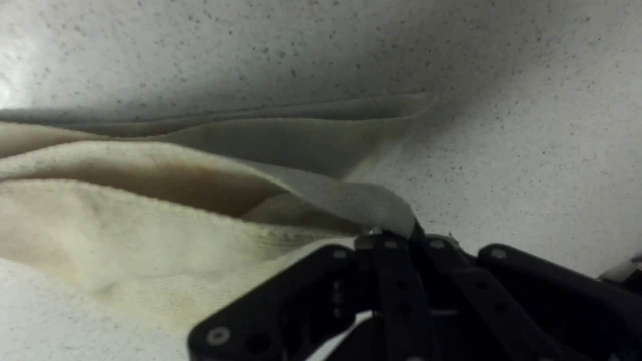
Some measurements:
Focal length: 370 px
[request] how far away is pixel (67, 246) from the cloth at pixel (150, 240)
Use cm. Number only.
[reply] 4.4
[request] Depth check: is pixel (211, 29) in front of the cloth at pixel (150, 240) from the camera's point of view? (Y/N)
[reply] Y
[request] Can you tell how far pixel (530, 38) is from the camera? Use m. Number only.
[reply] 0.200
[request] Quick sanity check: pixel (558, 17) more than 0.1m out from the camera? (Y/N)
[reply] Y
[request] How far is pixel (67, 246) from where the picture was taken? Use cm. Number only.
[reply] 19.0
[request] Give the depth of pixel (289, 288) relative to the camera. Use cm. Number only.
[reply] 10.3
